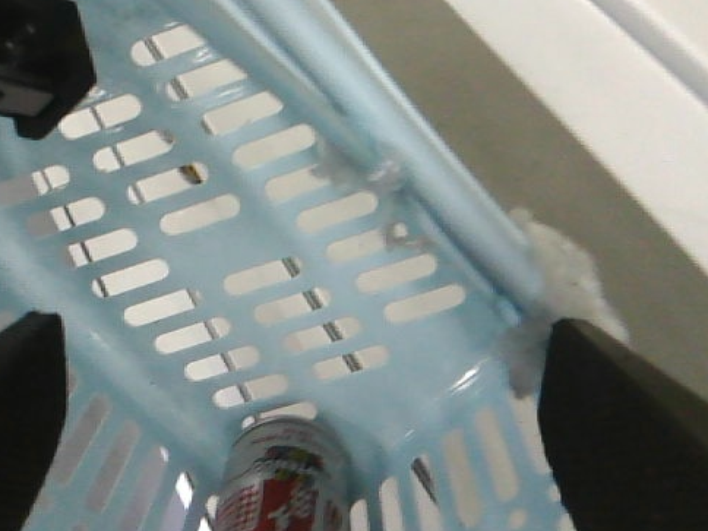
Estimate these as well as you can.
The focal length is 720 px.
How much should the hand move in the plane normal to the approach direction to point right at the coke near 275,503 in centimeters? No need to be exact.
1 to the left / 15 down
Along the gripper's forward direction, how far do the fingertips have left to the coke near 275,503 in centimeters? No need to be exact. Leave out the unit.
13
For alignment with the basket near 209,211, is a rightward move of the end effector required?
no
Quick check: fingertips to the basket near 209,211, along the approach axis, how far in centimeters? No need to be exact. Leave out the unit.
18
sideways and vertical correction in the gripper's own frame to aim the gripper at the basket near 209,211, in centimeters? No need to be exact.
4 to the left / 5 down
